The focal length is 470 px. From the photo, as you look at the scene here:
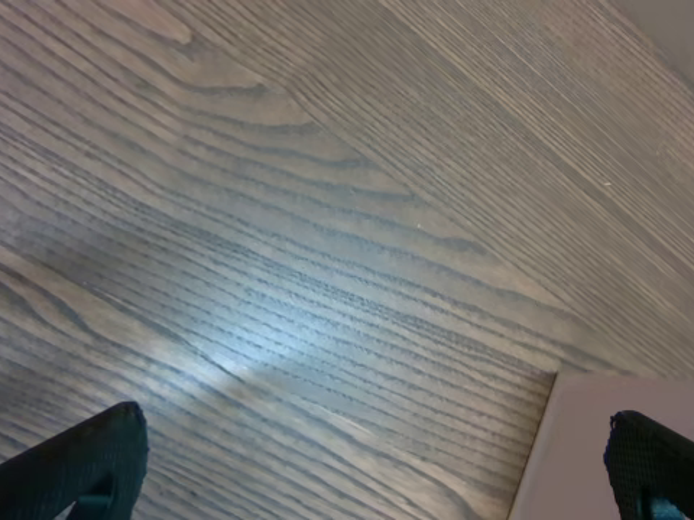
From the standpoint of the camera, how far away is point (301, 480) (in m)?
0.21

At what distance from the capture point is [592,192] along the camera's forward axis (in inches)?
12.17

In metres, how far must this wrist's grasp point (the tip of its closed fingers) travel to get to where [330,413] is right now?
0.13

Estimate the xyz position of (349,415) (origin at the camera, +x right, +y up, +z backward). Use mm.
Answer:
(1, -73, -219)

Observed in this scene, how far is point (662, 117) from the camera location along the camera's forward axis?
357 millimetres

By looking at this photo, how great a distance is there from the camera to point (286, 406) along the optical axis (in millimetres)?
209

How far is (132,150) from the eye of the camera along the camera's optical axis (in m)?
0.20

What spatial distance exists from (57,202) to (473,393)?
0.21 m

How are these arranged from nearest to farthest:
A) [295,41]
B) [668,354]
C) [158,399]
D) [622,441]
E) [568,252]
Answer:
[622,441] → [158,399] → [295,41] → [568,252] → [668,354]

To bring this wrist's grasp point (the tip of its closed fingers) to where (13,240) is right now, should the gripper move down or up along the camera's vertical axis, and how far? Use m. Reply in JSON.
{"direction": "up", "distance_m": 0.041}

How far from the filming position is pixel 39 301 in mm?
182

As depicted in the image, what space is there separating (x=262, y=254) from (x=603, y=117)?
10.64 inches

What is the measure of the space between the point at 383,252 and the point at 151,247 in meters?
0.11

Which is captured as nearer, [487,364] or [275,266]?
[275,266]

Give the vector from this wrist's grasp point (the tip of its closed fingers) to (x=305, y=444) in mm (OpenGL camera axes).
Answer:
(-24, -48, -115)

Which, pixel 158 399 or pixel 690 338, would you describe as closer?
pixel 158 399

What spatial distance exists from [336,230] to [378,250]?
0.080 ft

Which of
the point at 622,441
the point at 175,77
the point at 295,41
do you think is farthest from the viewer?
the point at 295,41

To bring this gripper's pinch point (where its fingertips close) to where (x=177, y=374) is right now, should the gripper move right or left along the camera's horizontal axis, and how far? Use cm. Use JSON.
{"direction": "left", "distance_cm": 7.5}

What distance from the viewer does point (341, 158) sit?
24.1cm

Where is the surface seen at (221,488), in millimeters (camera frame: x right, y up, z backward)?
(-51, -93, -194)

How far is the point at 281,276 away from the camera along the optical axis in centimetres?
21.8

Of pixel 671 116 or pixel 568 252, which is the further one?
pixel 671 116

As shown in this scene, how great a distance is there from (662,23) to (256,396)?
0.40 metres

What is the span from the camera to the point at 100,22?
208mm

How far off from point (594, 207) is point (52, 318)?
311 millimetres

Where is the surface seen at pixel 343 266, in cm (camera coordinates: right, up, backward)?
(-0.1, -0.3, -23.1)
